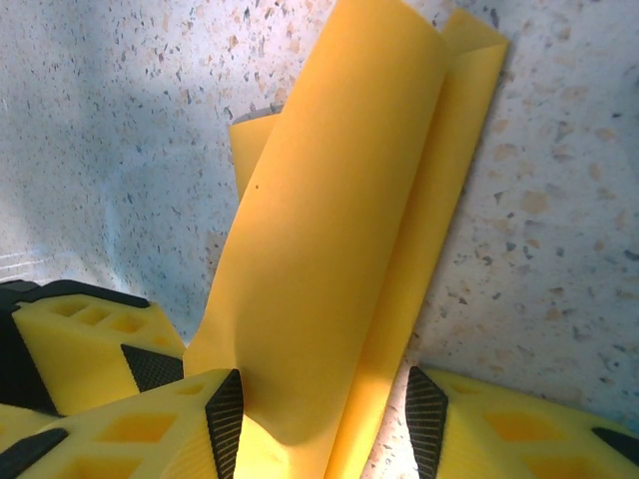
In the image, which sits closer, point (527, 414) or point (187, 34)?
point (527, 414)

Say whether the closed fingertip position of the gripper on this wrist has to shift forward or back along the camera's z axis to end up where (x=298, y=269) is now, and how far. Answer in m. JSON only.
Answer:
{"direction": "back", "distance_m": 0.019}

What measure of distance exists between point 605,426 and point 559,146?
46 mm

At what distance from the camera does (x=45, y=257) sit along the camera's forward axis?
0.299m

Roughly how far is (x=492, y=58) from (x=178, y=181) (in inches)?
4.48

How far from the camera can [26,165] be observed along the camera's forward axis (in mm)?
278

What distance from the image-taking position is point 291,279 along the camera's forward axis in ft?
0.247

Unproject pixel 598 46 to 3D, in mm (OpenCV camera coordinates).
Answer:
(41, -29, 58)

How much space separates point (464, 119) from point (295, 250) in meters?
0.038

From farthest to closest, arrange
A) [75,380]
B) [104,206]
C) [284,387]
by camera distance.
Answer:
[104,206] > [75,380] > [284,387]

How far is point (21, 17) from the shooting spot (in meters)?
0.218

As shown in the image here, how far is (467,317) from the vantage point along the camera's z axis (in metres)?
0.081

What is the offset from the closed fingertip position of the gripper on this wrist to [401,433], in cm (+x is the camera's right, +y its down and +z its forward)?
(1.9, 1.4, 0.7)

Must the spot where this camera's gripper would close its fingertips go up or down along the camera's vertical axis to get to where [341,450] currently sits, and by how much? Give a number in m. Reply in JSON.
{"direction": "down", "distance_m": 0.018}

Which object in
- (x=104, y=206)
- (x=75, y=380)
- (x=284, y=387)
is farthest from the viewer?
(x=104, y=206)

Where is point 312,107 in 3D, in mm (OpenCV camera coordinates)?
(-2, -24, 68)

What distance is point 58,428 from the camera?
0.063 metres

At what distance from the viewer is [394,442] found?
0.102 meters

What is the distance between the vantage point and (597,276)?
0.064 meters

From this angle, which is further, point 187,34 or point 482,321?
point 187,34

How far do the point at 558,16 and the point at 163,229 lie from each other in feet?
0.479

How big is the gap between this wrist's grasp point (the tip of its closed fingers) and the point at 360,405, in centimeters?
0.9

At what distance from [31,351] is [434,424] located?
12.2cm

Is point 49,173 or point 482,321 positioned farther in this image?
point 49,173

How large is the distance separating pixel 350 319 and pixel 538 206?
0.131 feet

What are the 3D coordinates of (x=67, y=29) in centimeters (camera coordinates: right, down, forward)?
(-11.8, -10.0, 18.1)

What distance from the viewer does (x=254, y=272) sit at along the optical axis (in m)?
0.077
